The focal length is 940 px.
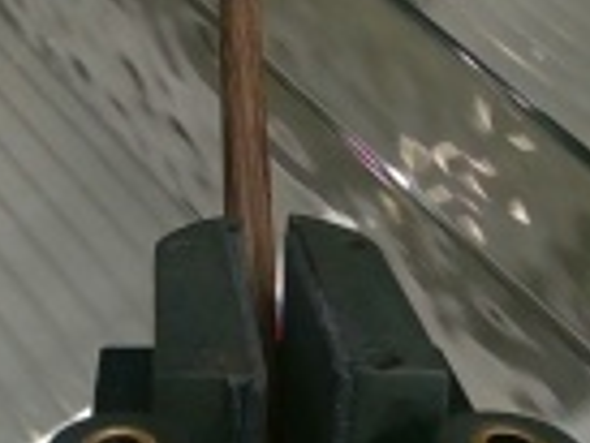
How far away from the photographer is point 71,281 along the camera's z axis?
0.237 metres

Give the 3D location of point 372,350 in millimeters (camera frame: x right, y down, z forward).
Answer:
(6, 11, 79)

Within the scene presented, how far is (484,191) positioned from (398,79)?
3.1 centimetres

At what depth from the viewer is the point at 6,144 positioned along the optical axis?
0.255 metres

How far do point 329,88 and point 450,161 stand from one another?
0.112 ft

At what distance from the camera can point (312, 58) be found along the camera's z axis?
23.2 cm

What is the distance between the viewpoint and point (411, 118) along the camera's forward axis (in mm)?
219

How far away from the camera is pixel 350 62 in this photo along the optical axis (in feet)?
0.733

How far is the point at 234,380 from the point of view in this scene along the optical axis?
0.075 meters

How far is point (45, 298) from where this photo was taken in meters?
0.233

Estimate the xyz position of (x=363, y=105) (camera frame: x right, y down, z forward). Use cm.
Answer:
(1.5, -2.7, 22.5)

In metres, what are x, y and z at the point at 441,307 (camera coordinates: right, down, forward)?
(0.028, 0.017, 0.188)

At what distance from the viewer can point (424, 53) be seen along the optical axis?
0.676 feet

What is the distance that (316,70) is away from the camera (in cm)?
23.1
